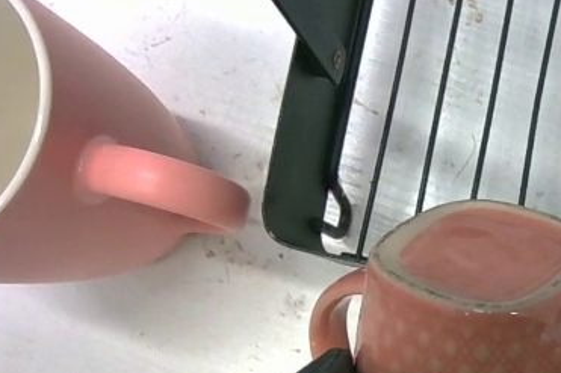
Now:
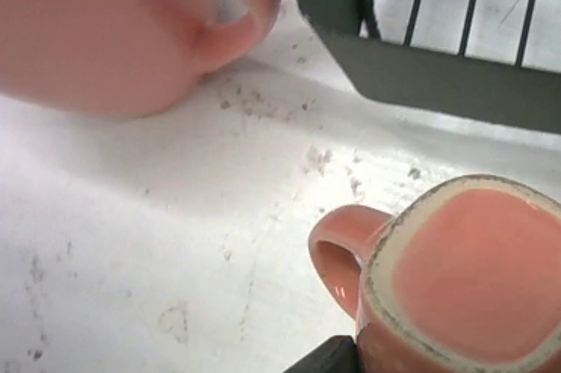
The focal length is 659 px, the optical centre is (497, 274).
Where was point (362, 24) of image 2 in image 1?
[327, 194]
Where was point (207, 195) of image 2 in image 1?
[195, 336]
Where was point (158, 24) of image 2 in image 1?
[146, 217]
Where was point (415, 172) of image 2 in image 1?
hidden
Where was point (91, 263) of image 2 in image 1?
out of view
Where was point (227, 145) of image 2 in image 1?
[212, 291]
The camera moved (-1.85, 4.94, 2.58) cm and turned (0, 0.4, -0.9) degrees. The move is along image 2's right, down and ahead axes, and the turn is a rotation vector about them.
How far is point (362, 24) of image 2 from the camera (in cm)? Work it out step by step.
In image 1: (327, 194)
Lens distortion: small
Without the rotation = (327, 194) rotated by (0, -0.4, 0.9) degrees = (323, 191)
Shift in y = 191 - 24 = 167 px
Pixels from centre = 191 - 274 = -83 px
Depth = (focal length · move down - pixels from centre · move ahead) / shift = (659 · 4.94 - (-83) · 2.58) / 167 = (3255.46 - (-214.14)) / 167 = 3469.6 / 167 = 20.8 cm
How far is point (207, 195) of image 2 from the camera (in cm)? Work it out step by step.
In image 1: (195, 336)
Lens distortion: small
Without the rotation = (195, 336) rotated by (0, -0.4, 0.9) degrees = (188, 331)
Shift in y = 331 - 195 = 136 px
Pixels from centre = 331 - 274 = 57 px
Depth = (focal length · move down - pixels from centre · move ahead) / shift = (659 · 4.94 - 57 · 2.58) / 136 = (3255.46 - 147.06) / 136 = 3108.4 / 136 = 22.9 cm
